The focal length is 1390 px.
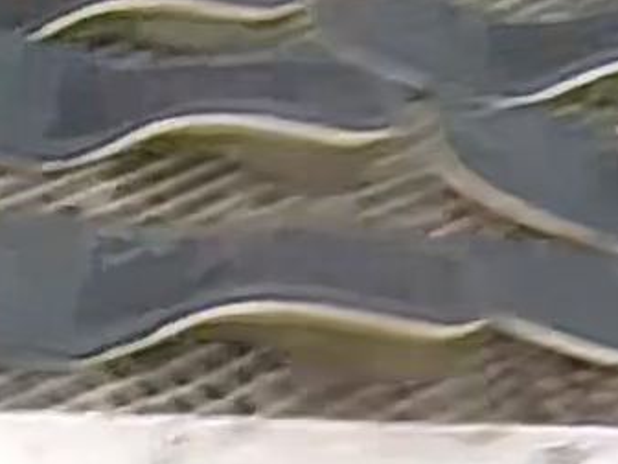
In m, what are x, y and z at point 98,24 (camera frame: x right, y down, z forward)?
(-0.104, -0.103, 0.684)

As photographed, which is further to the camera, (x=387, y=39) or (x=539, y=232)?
(x=387, y=39)

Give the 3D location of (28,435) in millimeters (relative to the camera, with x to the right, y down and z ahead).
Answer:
(-96, 70, 470)

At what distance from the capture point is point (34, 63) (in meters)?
0.657

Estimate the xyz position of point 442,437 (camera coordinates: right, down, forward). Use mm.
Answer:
(47, 73, 496)

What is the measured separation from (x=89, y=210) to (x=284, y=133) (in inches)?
3.89

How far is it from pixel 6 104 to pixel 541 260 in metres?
0.250

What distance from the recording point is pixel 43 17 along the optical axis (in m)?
0.689

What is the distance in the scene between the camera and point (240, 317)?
0.548 m

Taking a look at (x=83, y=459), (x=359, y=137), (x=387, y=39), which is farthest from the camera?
(x=387, y=39)

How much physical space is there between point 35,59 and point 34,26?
29mm

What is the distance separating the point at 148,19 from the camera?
2.266ft

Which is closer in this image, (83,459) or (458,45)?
(83,459)

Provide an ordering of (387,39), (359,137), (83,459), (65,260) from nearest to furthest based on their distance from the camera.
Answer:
(83,459), (65,260), (359,137), (387,39)

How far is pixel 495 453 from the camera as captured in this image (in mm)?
493

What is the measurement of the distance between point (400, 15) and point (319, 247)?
0.621ft

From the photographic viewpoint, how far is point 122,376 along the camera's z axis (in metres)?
0.522

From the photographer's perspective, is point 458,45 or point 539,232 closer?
point 539,232

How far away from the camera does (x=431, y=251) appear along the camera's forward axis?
599 mm

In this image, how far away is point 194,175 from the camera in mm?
625

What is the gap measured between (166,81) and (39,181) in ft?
0.289

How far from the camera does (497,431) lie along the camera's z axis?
499 mm

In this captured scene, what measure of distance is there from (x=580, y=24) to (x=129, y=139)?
0.263m
